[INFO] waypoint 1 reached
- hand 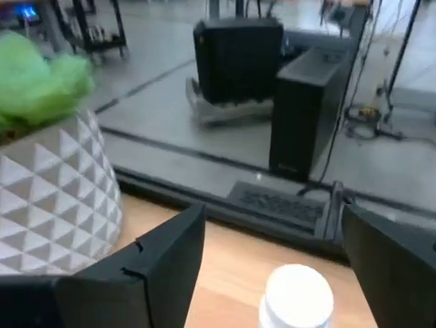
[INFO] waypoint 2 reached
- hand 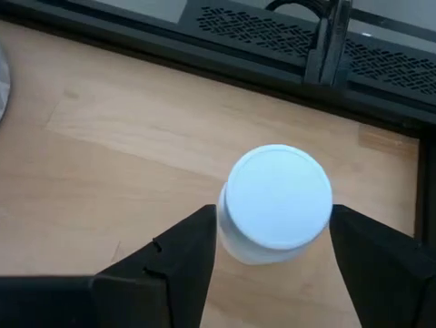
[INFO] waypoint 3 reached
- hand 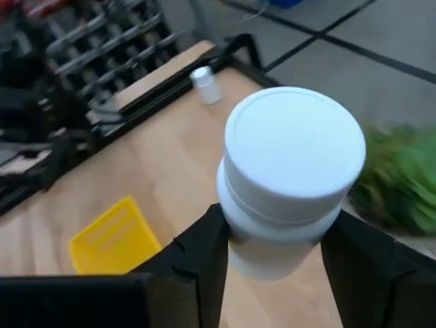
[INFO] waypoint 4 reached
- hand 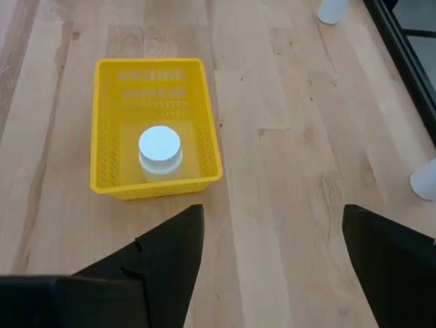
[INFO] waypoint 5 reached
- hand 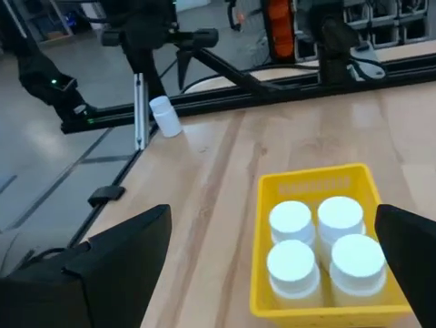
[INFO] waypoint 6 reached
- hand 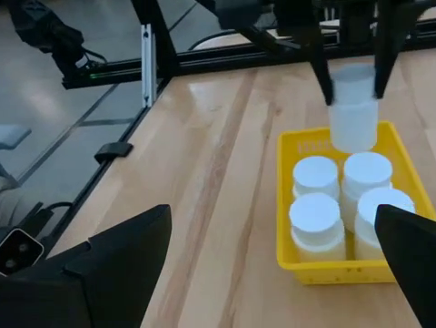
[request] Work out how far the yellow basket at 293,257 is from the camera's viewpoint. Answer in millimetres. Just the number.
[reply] 214
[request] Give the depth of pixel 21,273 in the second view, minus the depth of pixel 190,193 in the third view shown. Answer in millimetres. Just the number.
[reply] -349
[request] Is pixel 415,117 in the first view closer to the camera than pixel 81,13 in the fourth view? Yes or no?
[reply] no
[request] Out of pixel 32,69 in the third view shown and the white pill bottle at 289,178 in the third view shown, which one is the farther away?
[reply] pixel 32,69 in the third view shown
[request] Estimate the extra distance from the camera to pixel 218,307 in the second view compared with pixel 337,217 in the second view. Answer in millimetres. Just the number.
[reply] 53
